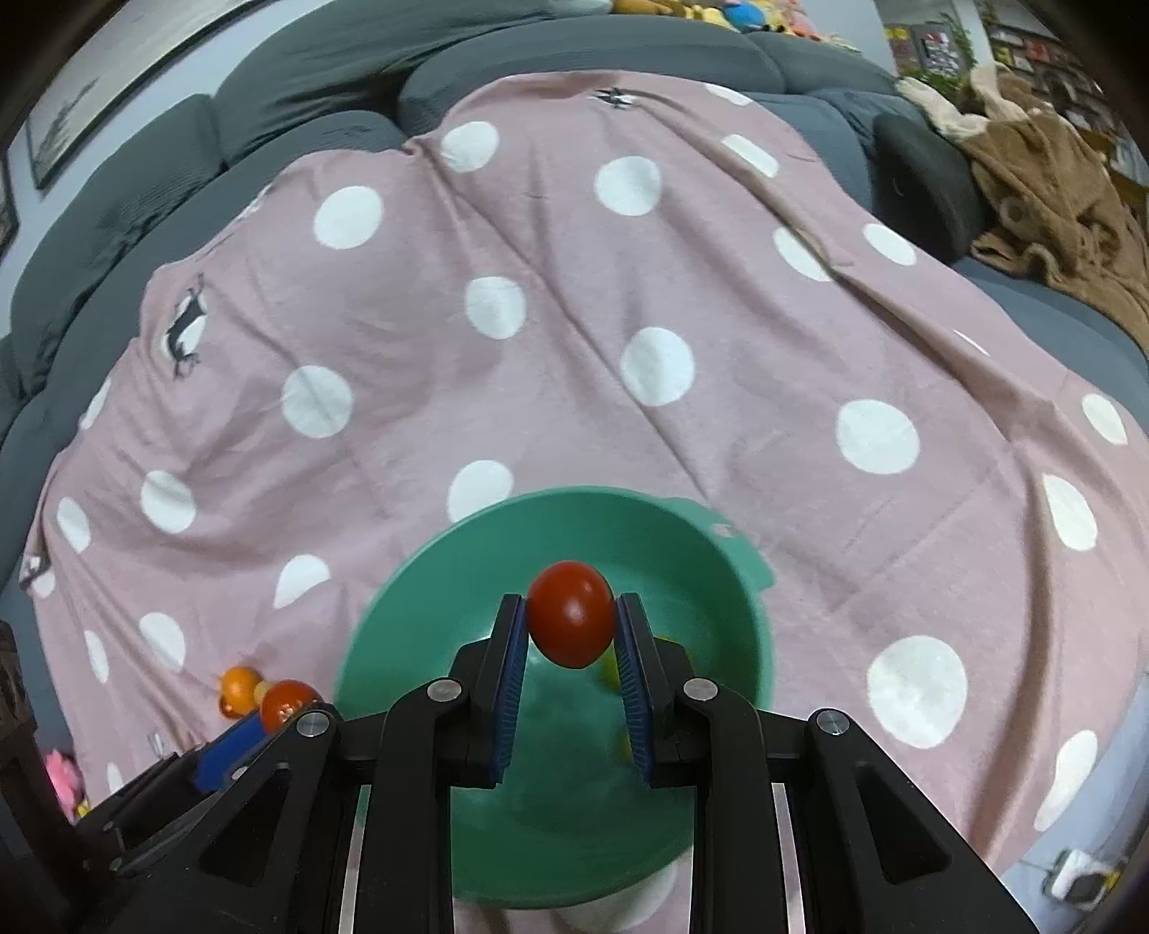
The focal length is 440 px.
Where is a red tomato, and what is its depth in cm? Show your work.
Position in the image: (568, 598)
Edges: (570, 560), (570, 667)
Apparent size = 667 − 560 = 107 px
Real size ≈ 3.0 cm
Distance from the camera = focal length × real size ÷ apparent size = 440 × 3.0 ÷ 107 = 12.3 cm
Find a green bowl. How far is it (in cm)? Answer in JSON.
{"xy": [572, 828], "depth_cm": 17.1}
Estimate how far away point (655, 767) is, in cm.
6.7
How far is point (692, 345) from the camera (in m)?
0.35
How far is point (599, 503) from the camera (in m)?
0.23
